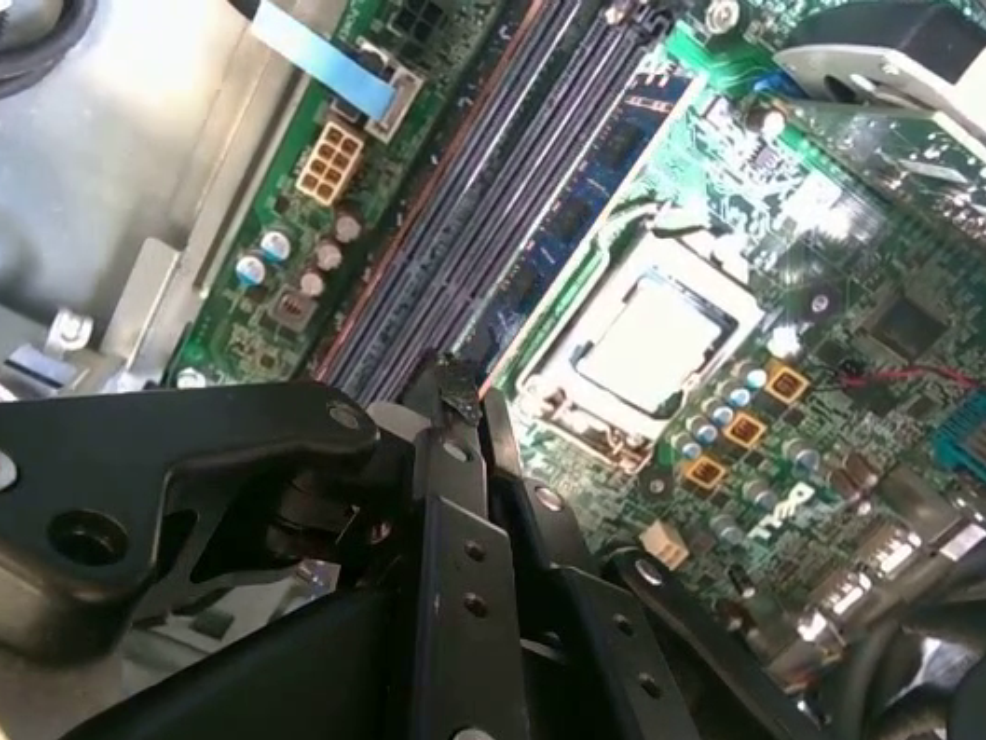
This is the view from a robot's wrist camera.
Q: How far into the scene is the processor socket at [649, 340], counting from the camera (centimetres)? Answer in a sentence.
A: The distance between the lens and the processor socket at [649, 340] is 21.8 centimetres.
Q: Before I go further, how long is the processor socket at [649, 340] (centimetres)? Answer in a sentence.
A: From one end to the other, the processor socket at [649, 340] is roughly 6.7 centimetres.
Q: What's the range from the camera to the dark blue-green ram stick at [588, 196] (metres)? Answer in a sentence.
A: In camera coordinates, the dark blue-green ram stick at [588, 196] has a depth of 0.199 metres.
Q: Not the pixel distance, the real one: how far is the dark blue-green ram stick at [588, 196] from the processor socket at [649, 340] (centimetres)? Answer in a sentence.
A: The distance from the dark blue-green ram stick at [588, 196] to the processor socket at [649, 340] is 4.7 centimetres.
